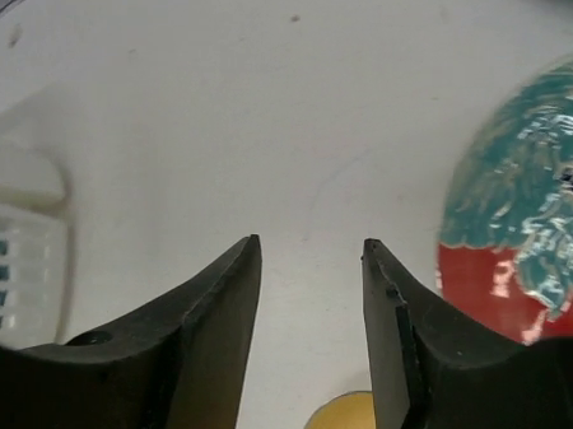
Input: Compute the depth of point <367, 46> in camera coordinates.
A) 21.7 inches
B) 14.1 inches
C) 9.1 inches
D) 5.9 inches
Output: B) 14.1 inches
Input: How much distance separates the camera from point <553, 232>?
A) 2.6 inches
B) 5.1 inches
C) 19.7 inches
D) 10.0 inches
Output: D) 10.0 inches
Input: I'd like the distance from the camera to point <385, 134>.
A) 13.3 inches
B) 24.4 inches
C) 44.8 inches
D) 82.3 inches
Output: A) 13.3 inches
Input: What's the straight distance from point <367, 46> over to point <148, 187>?
A) 2.1 inches
B) 9.5 inches
C) 1.0 inches
D) 4.5 inches
Output: B) 9.5 inches
